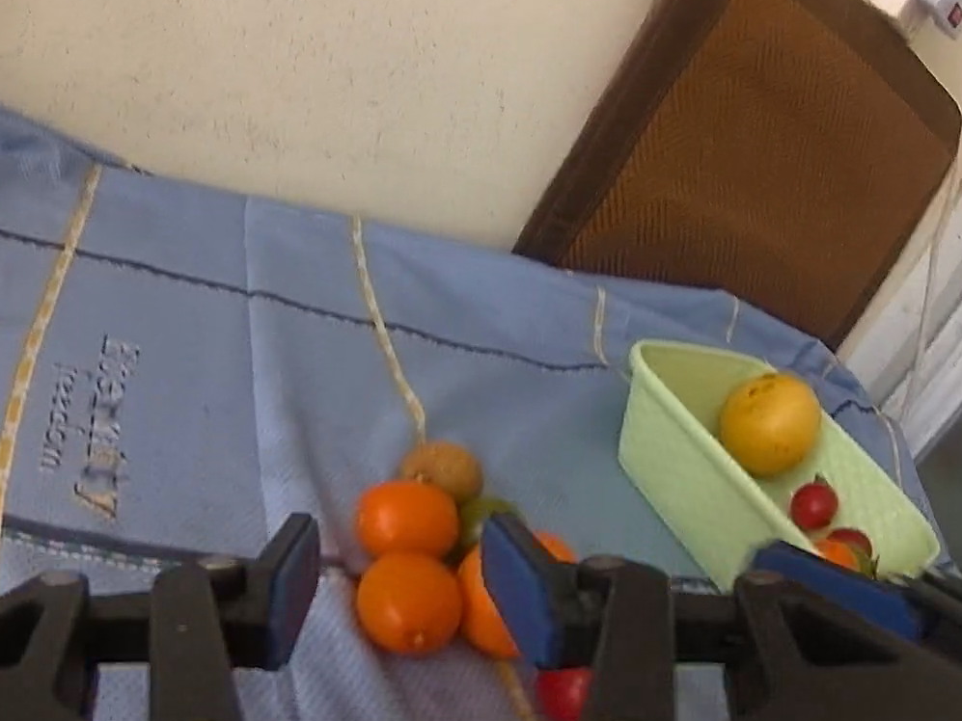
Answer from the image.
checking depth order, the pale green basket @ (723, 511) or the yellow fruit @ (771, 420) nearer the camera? pale green basket
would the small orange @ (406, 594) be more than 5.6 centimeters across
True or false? False.
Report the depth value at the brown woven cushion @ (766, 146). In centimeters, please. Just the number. 43.9
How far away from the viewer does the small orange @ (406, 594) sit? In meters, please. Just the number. 0.190
